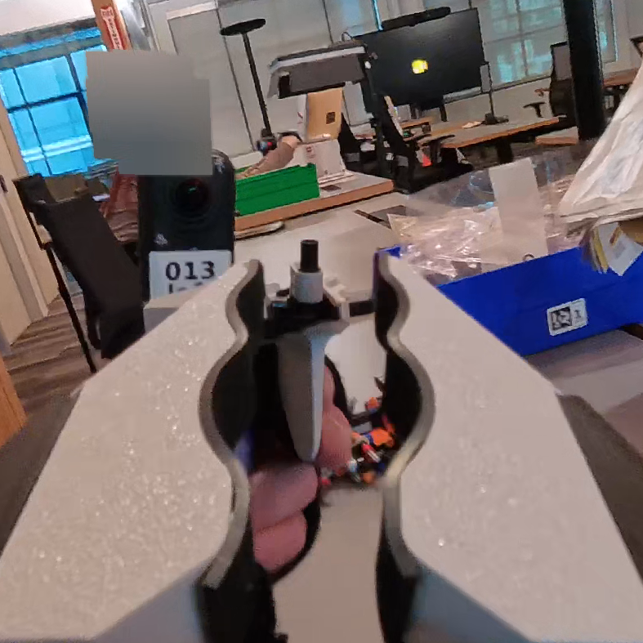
Operator: hey which is further back, pixel (310,449) or pixel (470,627)
Robot: I'd go with pixel (310,449).
Operator: Depth check: is pixel (497,219) in front of pixel (92,239) from the camera's point of view? Write 1 for yes and 0 for no.
Robot: 1
Operator: Check whether the distance from the camera to pixel (122,377) exceeds 150 millimeters. Write 1 for yes and 0 for no.
Robot: 0
Operator: How much farther from the viewer is pixel (430,316) than pixel (131,440), in millimetres?
Robot: The gap is 26 millimeters.
Operator: distance between pixel (131,440) and pixel (122,377), in millimetres?
Robot: Close to 14 millimeters.
